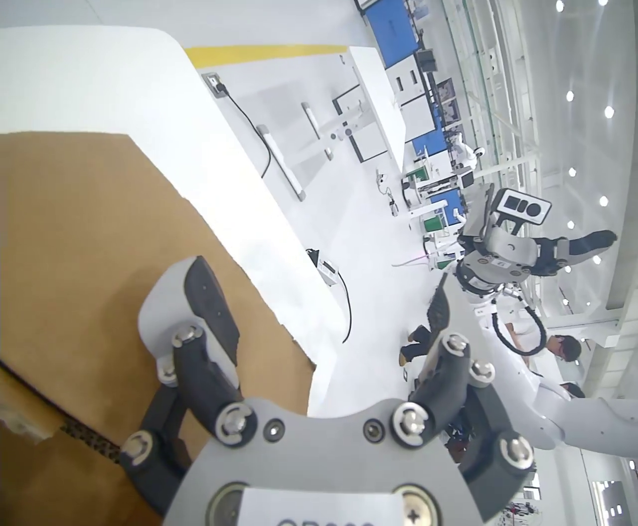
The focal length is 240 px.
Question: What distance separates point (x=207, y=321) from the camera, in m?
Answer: About 0.088 metres from the camera.

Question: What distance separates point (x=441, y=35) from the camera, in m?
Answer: About 4.523 metres from the camera.

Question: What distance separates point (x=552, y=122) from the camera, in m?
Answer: About 4.605 metres from the camera.

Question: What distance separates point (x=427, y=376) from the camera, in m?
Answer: About 0.077 metres from the camera.

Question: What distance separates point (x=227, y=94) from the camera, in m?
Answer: About 1.235 metres from the camera.

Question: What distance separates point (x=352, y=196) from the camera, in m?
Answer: About 2.386 metres from the camera.

